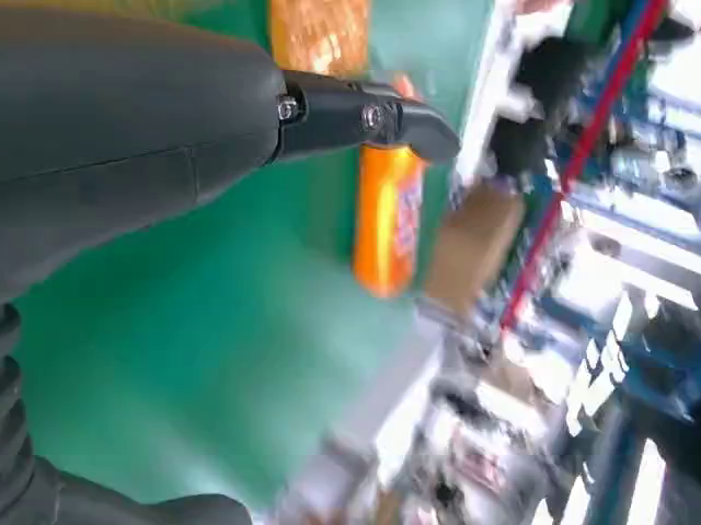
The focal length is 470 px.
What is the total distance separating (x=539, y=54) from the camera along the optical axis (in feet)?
2.805

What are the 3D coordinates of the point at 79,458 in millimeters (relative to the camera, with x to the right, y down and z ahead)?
(-211, 154, 357)

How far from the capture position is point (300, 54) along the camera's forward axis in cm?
35.9

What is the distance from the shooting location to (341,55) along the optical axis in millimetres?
407

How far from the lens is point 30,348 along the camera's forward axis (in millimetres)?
270

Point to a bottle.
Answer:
(388, 214)

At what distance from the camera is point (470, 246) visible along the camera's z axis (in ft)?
2.978

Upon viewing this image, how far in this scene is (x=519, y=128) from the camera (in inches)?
33.07

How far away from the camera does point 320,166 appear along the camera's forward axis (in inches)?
19.13

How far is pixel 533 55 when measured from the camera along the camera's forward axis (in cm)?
85.6
